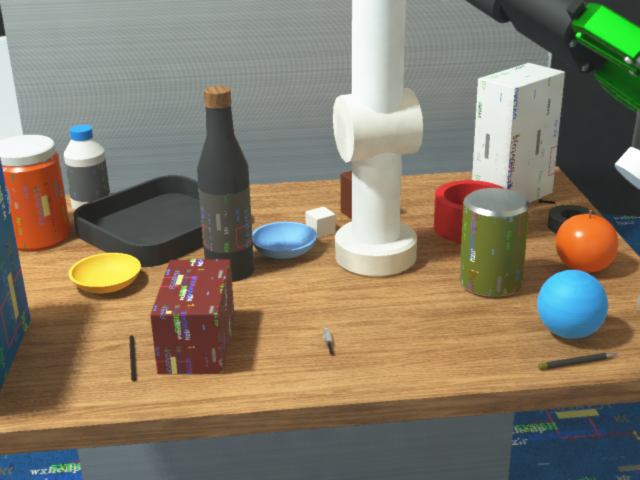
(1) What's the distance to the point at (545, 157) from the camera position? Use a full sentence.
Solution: Seen from the camera, the point at (545, 157) lies at a depth of 50.6 inches.
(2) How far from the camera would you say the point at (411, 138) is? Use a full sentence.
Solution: The distance between the lens and the point at (411, 138) is 41.5 inches.
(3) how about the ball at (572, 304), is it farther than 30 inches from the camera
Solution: Yes.
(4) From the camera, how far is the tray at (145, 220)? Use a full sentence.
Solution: The distance from the camera to the tray at (145, 220) is 49.7 inches.
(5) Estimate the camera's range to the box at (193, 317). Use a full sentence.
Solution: The distance between the camera and the box at (193, 317) comes out to 35.7 inches.
